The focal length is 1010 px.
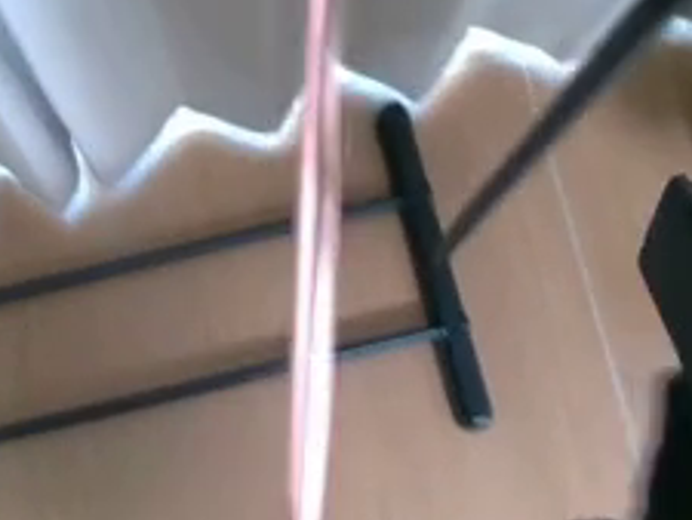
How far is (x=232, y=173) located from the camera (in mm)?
1290

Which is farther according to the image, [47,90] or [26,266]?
[26,266]

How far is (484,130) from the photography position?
4.313 ft

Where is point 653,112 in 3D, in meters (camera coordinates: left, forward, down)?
(-0.384, 1.328, -0.187)

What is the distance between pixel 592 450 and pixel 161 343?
1.743 ft

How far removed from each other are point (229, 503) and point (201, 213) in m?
0.363

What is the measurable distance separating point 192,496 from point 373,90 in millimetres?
559

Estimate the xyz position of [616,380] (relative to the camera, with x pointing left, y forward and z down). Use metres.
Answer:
(-0.319, 1.250, 0.144)

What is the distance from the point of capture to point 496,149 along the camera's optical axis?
1.308m

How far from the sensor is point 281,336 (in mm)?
1238

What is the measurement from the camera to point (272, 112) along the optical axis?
1.234 metres

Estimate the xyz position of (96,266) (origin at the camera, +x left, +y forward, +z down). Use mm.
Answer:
(316, 1245, 8)

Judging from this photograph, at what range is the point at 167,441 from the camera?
120.4 cm

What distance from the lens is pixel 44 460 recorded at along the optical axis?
118.7 cm

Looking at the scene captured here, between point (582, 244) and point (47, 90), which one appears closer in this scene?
point (47, 90)

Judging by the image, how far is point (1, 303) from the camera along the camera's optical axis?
122.8 centimetres

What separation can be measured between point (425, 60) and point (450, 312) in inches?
11.90

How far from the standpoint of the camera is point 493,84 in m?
1.328

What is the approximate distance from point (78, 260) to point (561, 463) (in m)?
0.639

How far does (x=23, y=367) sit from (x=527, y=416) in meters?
0.619
